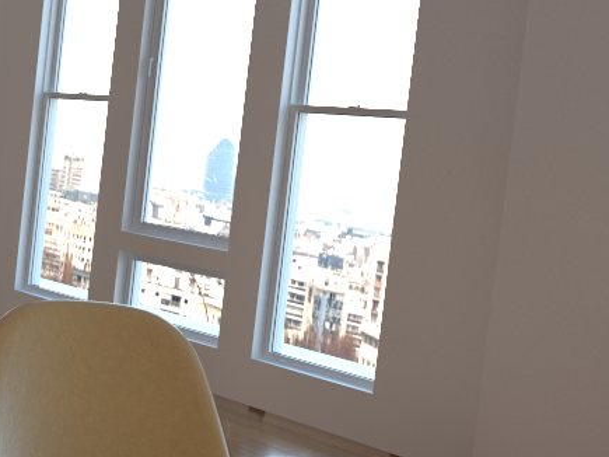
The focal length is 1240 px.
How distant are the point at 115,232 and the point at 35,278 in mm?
915

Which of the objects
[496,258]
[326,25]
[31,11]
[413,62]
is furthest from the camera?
[31,11]

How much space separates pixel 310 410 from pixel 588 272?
5.03 ft

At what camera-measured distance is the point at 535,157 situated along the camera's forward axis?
14.2ft

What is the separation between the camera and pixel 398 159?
198 inches

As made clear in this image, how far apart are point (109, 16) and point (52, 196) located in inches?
41.8

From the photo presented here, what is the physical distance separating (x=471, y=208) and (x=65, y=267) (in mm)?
2858

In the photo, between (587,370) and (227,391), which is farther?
(227,391)

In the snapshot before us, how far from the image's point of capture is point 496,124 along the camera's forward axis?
4.60 meters

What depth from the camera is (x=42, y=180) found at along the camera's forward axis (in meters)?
6.96

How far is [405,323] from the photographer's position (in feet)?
16.0

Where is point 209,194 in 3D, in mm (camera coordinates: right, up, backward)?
(-454, 163, -5890)

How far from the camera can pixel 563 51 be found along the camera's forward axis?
4.26m

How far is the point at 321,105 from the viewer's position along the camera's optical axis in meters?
5.43

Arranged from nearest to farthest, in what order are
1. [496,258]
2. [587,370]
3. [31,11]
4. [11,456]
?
[11,456] < [587,370] < [496,258] < [31,11]

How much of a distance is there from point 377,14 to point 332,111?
0.44 metres

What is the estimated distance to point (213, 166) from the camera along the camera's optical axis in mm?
5879

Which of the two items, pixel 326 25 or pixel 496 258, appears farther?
pixel 326 25

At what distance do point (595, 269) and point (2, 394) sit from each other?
2.37 metres

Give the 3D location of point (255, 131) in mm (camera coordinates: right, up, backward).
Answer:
(-221, 435, -5557)

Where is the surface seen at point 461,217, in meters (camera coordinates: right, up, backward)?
(0.58, 0.04, -4.69)

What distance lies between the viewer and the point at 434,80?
15.8 feet

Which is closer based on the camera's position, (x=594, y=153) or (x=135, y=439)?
(x=135, y=439)
